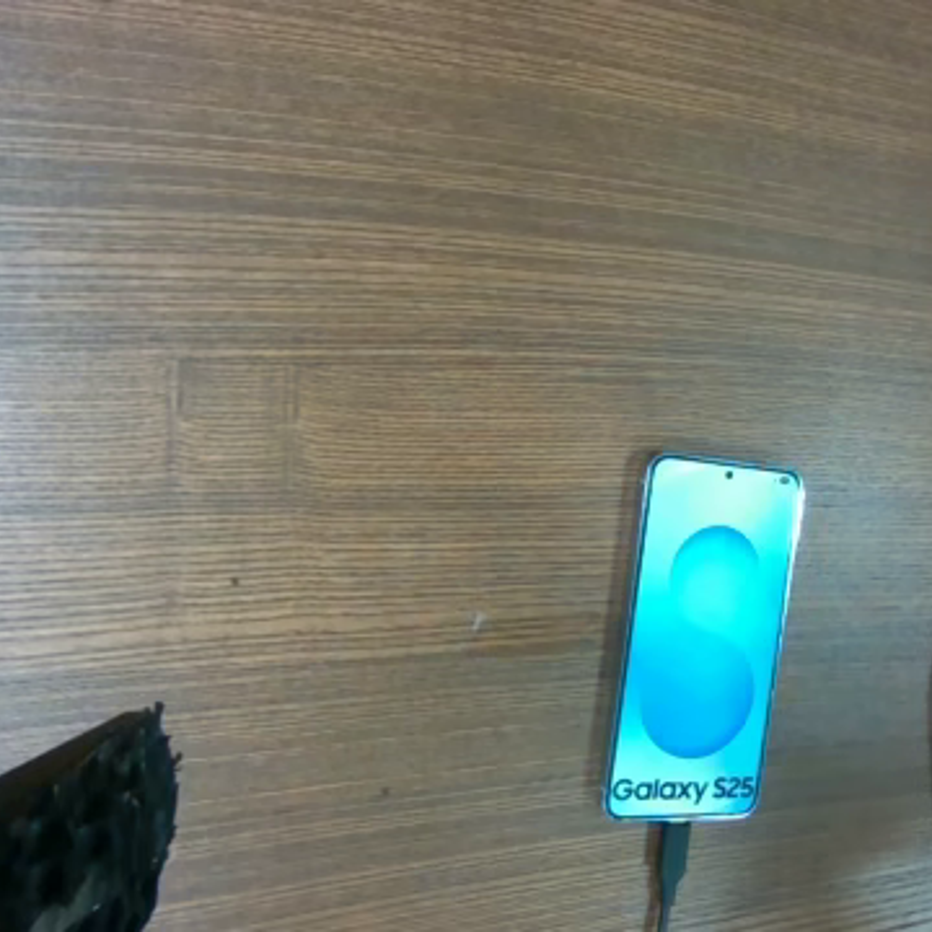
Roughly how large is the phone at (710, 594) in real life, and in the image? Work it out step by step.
True span ≈ 14.6 cm
Endpoints: (680, 820), (728, 461)
Span in pixels = √((728 - 680)² + (820 - 461)²) = 362 px
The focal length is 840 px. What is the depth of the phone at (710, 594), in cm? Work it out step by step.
Depth = focal length × true span / span in pixels = 840 × 14.6 / 362 = 33.9 cm
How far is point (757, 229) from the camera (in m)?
0.34
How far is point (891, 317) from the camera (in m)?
0.37
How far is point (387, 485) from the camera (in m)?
0.30
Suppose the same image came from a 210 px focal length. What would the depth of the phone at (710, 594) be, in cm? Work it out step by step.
Depth = focal length × true span / span in pixels = 210 × 14.6 / 362 = 8.5 cm
